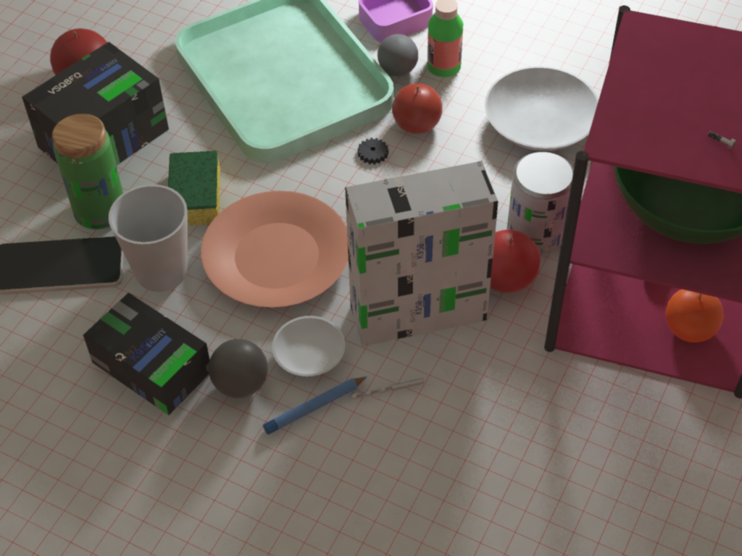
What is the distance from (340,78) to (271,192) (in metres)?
0.238

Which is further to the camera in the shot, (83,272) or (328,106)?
(328,106)

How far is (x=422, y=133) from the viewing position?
1.705 metres

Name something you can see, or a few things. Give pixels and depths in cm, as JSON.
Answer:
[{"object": "jar", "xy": [87, 169], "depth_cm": 151.7}, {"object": "ball", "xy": [238, 368], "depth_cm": 140.8}]

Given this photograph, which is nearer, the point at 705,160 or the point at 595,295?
the point at 705,160

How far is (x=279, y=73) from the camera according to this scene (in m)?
1.774

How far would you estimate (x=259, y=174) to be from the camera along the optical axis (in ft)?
5.462

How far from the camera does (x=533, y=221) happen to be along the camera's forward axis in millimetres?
1528

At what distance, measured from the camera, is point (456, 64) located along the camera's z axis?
5.773 ft

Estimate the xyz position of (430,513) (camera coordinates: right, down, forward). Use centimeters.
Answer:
(6.3, 25.2, 136.5)

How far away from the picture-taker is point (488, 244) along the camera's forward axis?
140.0 cm

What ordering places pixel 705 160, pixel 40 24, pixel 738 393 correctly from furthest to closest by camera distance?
pixel 40 24 > pixel 738 393 > pixel 705 160

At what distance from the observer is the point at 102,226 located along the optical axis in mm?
1602

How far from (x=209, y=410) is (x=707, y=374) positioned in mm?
568

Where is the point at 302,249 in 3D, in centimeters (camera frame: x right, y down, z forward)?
(-8.5, -3.5, 158.2)

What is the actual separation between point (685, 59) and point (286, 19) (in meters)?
0.707

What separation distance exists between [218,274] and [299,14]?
48.9 centimetres

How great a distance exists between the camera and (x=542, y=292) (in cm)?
154.2
